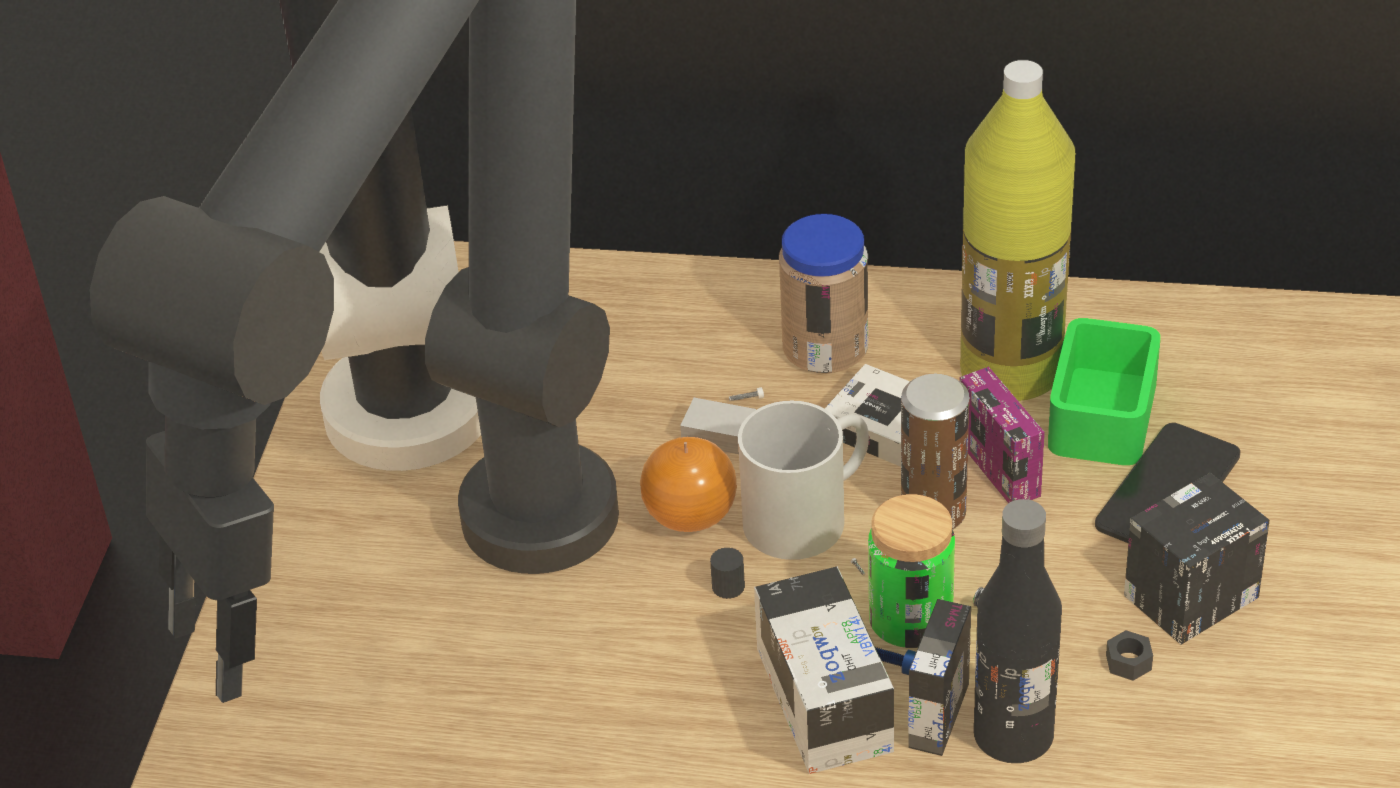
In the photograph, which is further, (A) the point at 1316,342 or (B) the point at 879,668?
(A) the point at 1316,342

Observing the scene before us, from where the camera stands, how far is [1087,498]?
6.955 feet

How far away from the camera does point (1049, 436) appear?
2.155 metres

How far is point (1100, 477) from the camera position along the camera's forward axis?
7.012 feet

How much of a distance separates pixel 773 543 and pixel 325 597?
1.187 feet

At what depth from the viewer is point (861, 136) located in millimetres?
2497

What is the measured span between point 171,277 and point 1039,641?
0.679m

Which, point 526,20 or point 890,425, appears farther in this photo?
point 890,425

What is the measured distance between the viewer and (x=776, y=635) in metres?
1.929

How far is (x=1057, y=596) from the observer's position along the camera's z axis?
1841 mm

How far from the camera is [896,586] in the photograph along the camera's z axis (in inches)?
77.13

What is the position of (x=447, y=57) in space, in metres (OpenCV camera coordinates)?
(-0.244, -0.325, 2.508)

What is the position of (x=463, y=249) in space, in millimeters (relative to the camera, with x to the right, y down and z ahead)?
(-219, -134, 2399)

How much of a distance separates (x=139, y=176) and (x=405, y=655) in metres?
2.195

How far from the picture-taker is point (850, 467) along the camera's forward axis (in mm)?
2119

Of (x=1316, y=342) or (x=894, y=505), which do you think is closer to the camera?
(x=894, y=505)

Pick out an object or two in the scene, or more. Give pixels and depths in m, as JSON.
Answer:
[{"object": "jar", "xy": [824, 293], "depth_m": 2.179}, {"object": "mug", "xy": [799, 497], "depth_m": 2.039}]

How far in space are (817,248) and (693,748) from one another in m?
0.463
